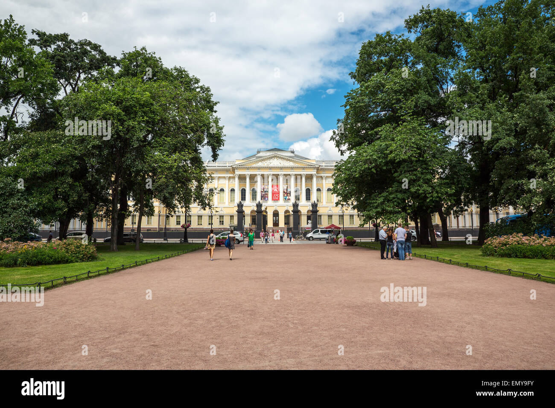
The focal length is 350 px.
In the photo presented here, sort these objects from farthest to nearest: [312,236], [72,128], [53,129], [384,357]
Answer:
[312,236], [53,129], [72,128], [384,357]

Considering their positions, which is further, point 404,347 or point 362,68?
point 362,68

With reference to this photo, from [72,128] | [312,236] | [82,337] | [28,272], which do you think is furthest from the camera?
[312,236]

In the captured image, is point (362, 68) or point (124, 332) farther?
point (362, 68)

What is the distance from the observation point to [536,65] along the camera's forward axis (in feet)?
61.9

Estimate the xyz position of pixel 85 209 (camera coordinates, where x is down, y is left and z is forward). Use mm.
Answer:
(348, 11620, 21375)

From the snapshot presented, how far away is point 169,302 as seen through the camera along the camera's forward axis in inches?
283

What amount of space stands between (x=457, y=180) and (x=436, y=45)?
34.3 feet

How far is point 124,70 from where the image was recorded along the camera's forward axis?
83.5ft

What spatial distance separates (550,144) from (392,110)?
973 centimetres

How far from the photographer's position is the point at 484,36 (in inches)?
827

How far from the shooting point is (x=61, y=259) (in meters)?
14.0

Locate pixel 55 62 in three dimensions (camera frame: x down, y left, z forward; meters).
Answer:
(-10.13, 15.91, 25.33)

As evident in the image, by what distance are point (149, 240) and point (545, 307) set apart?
135ft

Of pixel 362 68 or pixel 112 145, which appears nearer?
pixel 112 145

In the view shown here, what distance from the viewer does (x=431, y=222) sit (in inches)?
926

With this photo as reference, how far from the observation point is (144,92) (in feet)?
67.2

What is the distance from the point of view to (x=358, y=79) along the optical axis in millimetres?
26344

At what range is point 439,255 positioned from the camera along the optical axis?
16.9 meters

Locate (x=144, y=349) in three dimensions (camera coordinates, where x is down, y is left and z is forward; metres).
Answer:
(1.79, 1.64, 4.35)

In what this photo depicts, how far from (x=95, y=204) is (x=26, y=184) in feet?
16.2

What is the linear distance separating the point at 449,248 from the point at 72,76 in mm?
29437

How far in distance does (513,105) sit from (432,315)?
63.6ft
